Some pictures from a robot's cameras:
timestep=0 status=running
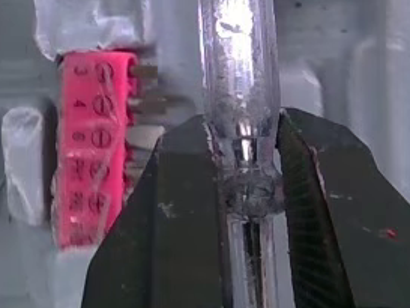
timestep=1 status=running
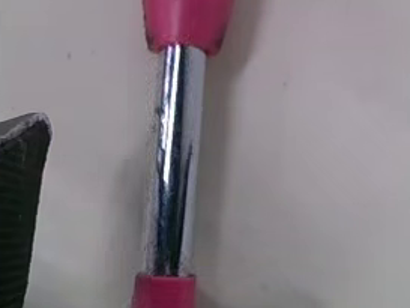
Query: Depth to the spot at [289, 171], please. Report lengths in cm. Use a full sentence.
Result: By my estimate, the spot at [289, 171] is 12.8 cm from the camera.
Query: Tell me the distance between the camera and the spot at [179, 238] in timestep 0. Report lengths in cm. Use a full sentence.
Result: The estimated depth of the spot at [179, 238] in timestep 0 from the camera is 6.7 cm.
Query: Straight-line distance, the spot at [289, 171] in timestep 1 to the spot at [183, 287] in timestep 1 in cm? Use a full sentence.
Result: distance from the spot at [289, 171] in timestep 1 to the spot at [183, 287] in timestep 1 is roughly 3.5 cm
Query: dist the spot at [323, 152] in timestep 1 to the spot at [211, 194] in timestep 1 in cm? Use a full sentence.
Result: The actual distance between the spot at [323, 152] in timestep 1 and the spot at [211, 194] in timestep 1 is close to 2.6 cm.
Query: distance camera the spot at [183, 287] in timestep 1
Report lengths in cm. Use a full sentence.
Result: Seen from the camera, the spot at [183, 287] in timestep 1 lies at a depth of 10.9 cm.
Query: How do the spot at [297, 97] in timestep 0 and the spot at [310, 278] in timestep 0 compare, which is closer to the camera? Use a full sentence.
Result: In the depth comparison of the spot at [297, 97] in timestep 0 and the spot at [310, 278] in timestep 0, the closer one is the spot at [310, 278] in timestep 0.
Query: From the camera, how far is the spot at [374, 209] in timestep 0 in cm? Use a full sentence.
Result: The camera is separated from the spot at [374, 209] in timestep 0 by 6.9 cm.
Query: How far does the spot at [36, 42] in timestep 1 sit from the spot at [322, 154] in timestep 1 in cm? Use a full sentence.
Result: Between the spot at [322, 154] in timestep 1 and the spot at [36, 42] in timestep 1, the distance is 6.8 cm.
